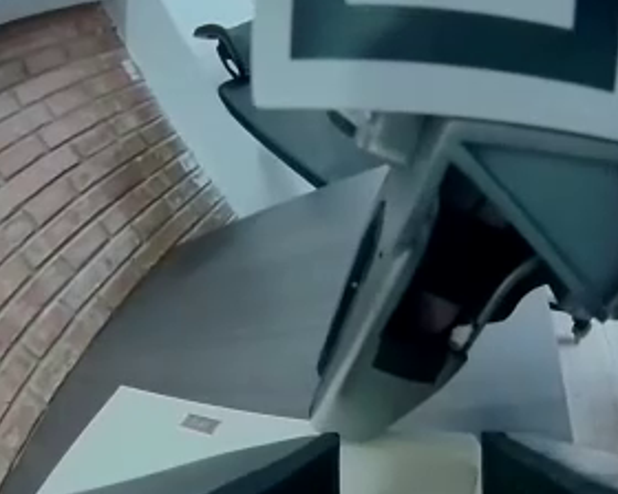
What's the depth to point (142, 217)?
about 0.825 metres
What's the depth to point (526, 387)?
about 0.144 metres
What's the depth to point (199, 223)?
about 0.959 metres
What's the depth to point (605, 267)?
about 0.063 metres
